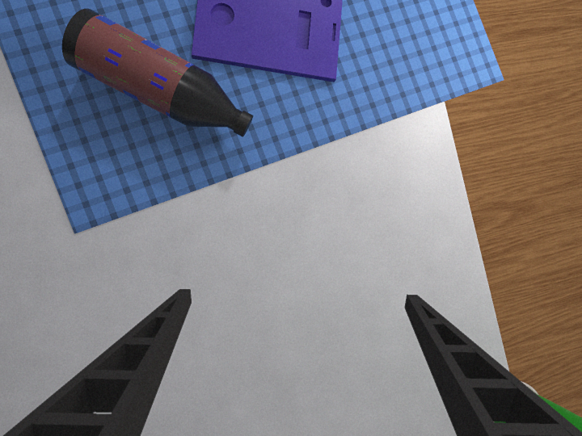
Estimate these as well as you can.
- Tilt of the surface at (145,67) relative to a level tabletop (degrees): 10
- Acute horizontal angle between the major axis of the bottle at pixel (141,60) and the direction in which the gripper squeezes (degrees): 24
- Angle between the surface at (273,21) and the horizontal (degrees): 0
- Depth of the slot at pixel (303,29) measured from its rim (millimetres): 5
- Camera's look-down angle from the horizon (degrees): 80
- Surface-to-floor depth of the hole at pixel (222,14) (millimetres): 5
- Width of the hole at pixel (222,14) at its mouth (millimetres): 31
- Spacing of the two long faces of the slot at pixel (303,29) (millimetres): 18
